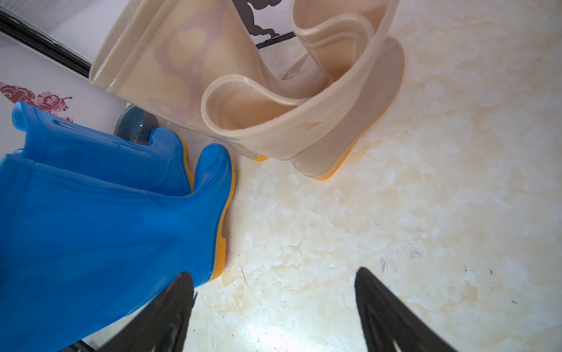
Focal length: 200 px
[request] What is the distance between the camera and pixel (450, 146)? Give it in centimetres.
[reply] 27.5 centimetres.
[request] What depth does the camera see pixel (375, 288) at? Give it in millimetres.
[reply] 79 millimetres.
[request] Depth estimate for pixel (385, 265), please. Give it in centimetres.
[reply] 27.3 centimetres.
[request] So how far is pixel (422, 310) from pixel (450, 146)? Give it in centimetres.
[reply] 20.5 centimetres.
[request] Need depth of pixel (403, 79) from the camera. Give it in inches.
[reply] 12.8 inches.
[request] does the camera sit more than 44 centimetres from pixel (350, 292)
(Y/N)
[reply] N.
